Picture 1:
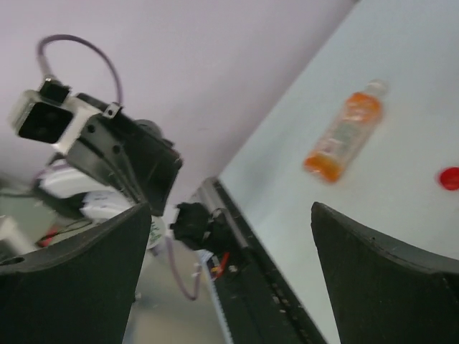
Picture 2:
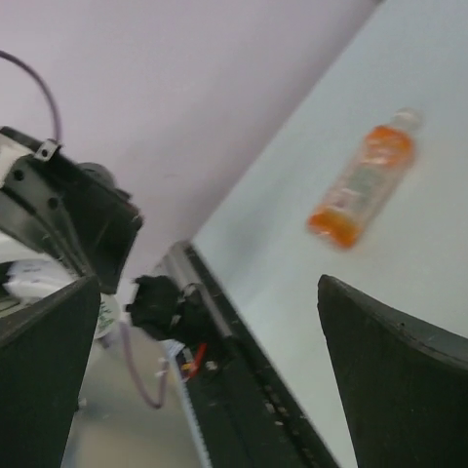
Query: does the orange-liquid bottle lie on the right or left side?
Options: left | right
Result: right
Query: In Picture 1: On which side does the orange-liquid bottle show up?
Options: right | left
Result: right
